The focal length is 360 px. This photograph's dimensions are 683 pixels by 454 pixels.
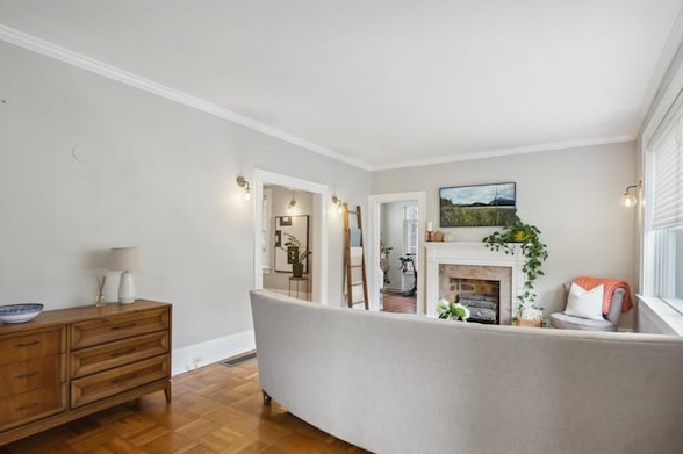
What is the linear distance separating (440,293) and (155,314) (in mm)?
4096

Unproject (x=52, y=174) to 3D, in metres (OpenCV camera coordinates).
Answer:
(-2.02, -0.36, 2.52)

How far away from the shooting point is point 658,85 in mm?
2997

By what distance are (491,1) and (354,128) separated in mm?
2353

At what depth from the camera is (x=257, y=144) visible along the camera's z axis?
415 centimetres

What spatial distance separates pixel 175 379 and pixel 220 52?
8.83ft

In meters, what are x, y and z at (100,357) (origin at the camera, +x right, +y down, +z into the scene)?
(-1.56, 0.84, 2.31)

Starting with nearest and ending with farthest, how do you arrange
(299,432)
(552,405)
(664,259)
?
(552,405) → (299,432) → (664,259)

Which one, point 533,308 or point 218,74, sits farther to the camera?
point 533,308

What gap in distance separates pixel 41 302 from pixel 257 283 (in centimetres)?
199

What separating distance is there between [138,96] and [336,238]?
3.23m

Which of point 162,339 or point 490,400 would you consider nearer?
point 490,400

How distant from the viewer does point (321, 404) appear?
80.8 inches

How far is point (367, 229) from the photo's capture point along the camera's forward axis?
20.5ft

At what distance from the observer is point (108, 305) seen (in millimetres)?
2619

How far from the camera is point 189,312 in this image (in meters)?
3.39

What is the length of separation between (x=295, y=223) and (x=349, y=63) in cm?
417

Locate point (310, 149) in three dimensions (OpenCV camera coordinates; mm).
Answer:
(-425, -1066, 4981)

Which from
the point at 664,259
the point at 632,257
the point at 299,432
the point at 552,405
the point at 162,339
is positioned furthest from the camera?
the point at 632,257

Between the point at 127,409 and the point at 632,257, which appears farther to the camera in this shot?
the point at 632,257

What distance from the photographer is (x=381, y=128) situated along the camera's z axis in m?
4.24

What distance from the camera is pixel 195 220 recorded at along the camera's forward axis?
11.4 ft

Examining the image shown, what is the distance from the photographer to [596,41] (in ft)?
7.82
